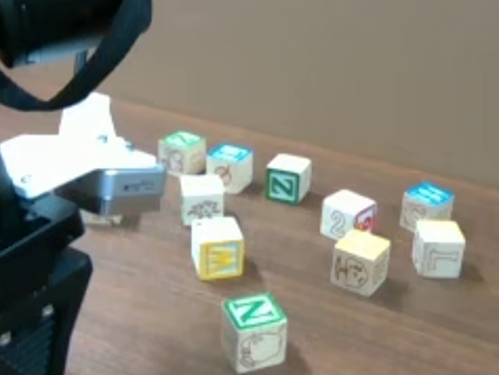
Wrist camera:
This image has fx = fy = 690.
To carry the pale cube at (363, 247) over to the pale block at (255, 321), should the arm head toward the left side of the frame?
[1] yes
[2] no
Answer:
1
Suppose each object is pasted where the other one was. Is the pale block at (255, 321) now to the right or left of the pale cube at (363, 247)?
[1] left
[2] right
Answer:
2
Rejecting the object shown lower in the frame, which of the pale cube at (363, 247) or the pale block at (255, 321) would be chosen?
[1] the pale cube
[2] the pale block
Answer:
1
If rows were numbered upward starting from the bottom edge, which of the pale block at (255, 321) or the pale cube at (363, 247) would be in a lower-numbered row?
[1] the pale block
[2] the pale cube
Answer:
1
